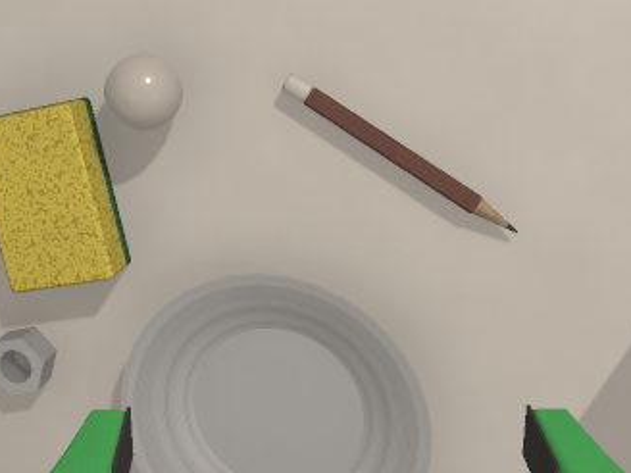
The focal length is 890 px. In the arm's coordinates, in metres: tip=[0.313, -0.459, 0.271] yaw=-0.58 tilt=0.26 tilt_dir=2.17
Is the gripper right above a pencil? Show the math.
Pencil: pixel (391, 149)
Going straight down, the gripper lands at: (431, 116)
Gap right in the image ≈ -0.018 m
Gap up in the image ≈ -0.015 m
Image right, in the arm's axes = (cos(yaw), sin(yaw)) = (cos(-0.58), sin(-0.58)) = (0.836, -0.548)
Image up, in the arm's axes = (-sin(yaw), cos(yaw)) = (0.548, 0.836)
Move = gap right × image right + gap up × image up = -0.018 × (0.836, -0.548) + (-0.015) × (0.548, 0.836) = (-0.023, -0.003) m
New position = tip + move = (0.313, -0.459) + (-0.023, -0.003) = (0.290, -0.462) m
Distance to move = √((-0.023)² + (-0.003)²) = 0.023 m
Lined up (within 0.02 m)? 0.023 ≥ 0.02, so no
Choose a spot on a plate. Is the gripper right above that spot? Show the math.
Plate: pixel (272, 385)
Going straight down, the gripper lands at: (431, 116)
Gap right in the image ≈ -0.081 m
Gap up in the image ≈ -0.150 m
Image right, in the arm's axes = (cos(yaw), sin(yaw)) = (cos(-0.58), sin(-0.58)) = (0.836, -0.548)
Image up, in the arm's axes = (-sin(yaw), cos(yaw)) = (0.548, 0.836)
Move = gap right × image right + gap up × image up = -0.081 × (0.836, -0.548) + (-0.150) × (0.548, 0.836) = (-0.150, -0.081) m
New position = tip + move = (0.313, -0.459) + (-0.150, -0.081) = (0.163, -0.540) m
Distance to move = √((-0.150)² + (-0.081)²) = 0.170 m
Lined up (within 0.02 m)? 0.170 ≥ 0.02, so no
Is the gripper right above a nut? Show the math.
Nut: pixel (12, 370)
Going straight down, the gripper lands at: (431, 116)
Gap right in the image ≈ -0.235 m
Gap up in the image ≈ -0.156 m
Image right, in the arm's axes = (cos(yaw), sin(yaw)) = (cos(-0.58), sin(-0.58)) = (0.836, -0.548)
Image up, in the arm's axes = (-sin(yaw), cos(yaw)) = (0.548, 0.836)
Move = gap right × image right + gap up × image up = -0.235 × (0.836, -0.548) + (-0.156) × (0.548, 0.836) = (-0.282, -0.002) m
New position = tip + move = (0.313, -0.459) + (-0.282, -0.002) = (0.031, -0.461) m
Distance to move = √((-0.282)² + (-0.002)²) = 0.282 m
Lined up (within 0.02 m)? 0.282 ≥ 0.02, so no
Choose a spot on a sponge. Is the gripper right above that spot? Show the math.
Sponge: pixel (50, 197)
Going straight down, the gripper lands at: (431, 116)
Gap right in the image ≈ -0.193 m
Gap up in the image ≈ -0.044 m
Image right, in the arm's axes = (cos(yaw), sin(yaw)) = (cos(-0.58), sin(-0.58)) = (0.836, -0.548)
Image up, in the arm's axes = (-sin(yaw), cos(yaw)) = (0.548, 0.836)
Move = gap right × image right + gap up × image up = -0.193 × (0.836, -0.548) + (-0.044) × (0.548, 0.836) = (-0.185, 0.069) m
New position = tip + move = (0.313, -0.459) + (-0.185, 0.069) = (0.128, -0.390) m
Distance to move = √((-0.185)² + 0.069²) = 0.197 m
Lined up (within 0.02 m)? 0.197 ≥ 0.02, so no
